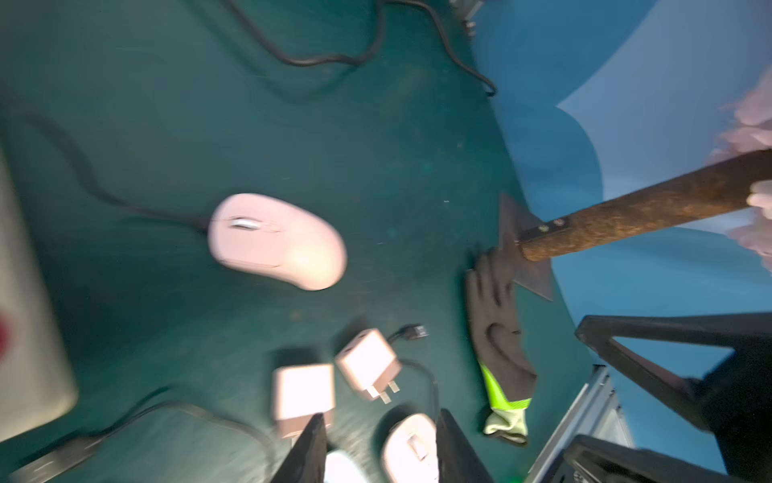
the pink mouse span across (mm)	58
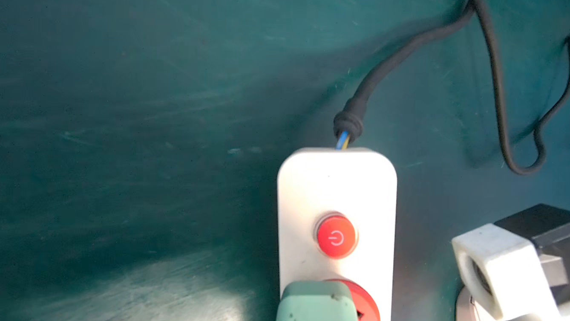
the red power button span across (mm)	15
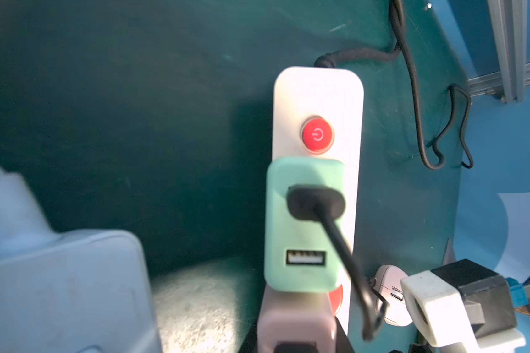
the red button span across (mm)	15
